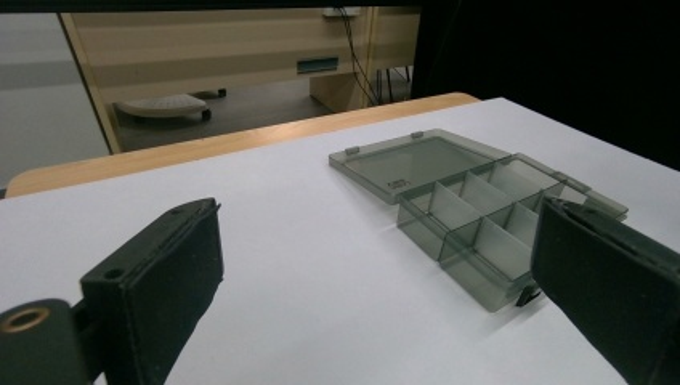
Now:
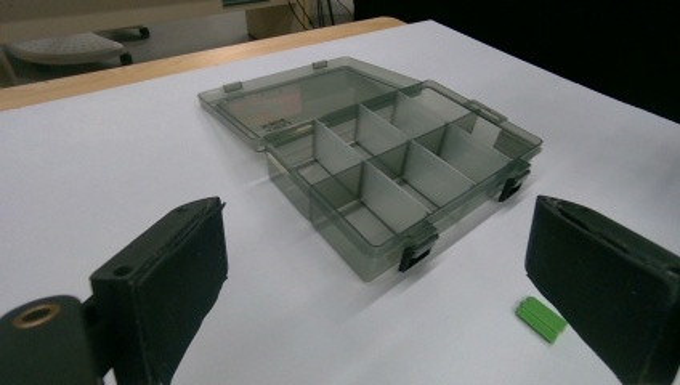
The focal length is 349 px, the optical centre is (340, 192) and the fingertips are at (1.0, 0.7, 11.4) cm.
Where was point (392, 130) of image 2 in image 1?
[497, 193]
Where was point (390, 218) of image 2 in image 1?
[503, 265]
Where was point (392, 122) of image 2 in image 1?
[496, 187]
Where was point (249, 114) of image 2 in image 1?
[372, 173]
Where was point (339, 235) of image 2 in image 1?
[469, 270]
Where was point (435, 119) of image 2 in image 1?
[531, 186]
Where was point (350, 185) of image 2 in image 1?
[466, 236]
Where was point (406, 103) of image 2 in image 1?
[502, 171]
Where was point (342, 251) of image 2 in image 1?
[468, 285]
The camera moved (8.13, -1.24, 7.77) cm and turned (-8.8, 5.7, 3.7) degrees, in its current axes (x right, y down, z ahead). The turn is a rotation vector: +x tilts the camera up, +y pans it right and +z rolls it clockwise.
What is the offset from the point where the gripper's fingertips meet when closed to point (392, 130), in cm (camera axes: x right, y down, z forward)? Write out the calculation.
In image 1: (497, 193)
Lens distortion: small
Corrected for the turn = (497, 193) rotated by (8.8, -5.7, -3.7) degrees = (457, 131)
Shift in x = 457 - 392 = 65 px
Pixels from centre = 457 - 340 = 117 px
Depth = (focal length * move right - pixels from centre * move ahead) / shift = (349 * 8.13 - 117 * 7.77) / 65 = (2837.37 - 909.09) / 65 = 1928.28 / 65 = 29.7 cm
Right of the camera = (x - centre x) * depth / focal length = (392 - 340) * 29.7 / 349 = 4.4 cm
Down from the camera = (y - centre y) * depth / focal length = (130 - 192) * 29.7 / 349 = -5.3 cm
From the fingertips = (right, down, depth) - fingertips = (4.4, -5.3, 29.7) - (1.0, 0.7, 11.4) = (3.4, -6.0, 18.3) cm
Between the fingers? no
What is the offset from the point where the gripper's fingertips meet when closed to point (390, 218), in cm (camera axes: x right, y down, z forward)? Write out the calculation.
In image 1: (503, 265)
Lens distortion: small
Corrected for the turn = (503, 265) rotated by (8.8, -5.7, -3.7) degrees = (462, 200)
Shift in x = 462 - 390 = 72 px
Pixels from centre = 462 - 340 = 122 px
Depth = (focal length * move right - pixels from centre * move ahead) / shift = (349 * 8.13 - 122 * 7.77) / 72 = (2837.37 - 947.94) / 72 = 1889.43 / 72 = 26.2 cm
Right of the camera = (x - centre x) * depth / focal length = (390 - 340) * 26.2 / 349 = 3.8 cm
Down from the camera = (y - centre y) * depth / focal length = (218 - 192) * 26.2 / 349 = 2.0 cm
From the fingertips = (right, down, depth) - fingertips = (3.8, 2.0, 26.2) - (1.0, 0.7, 11.4) = (2.8, 1.3, 14.8) cm
Between the fingers? no
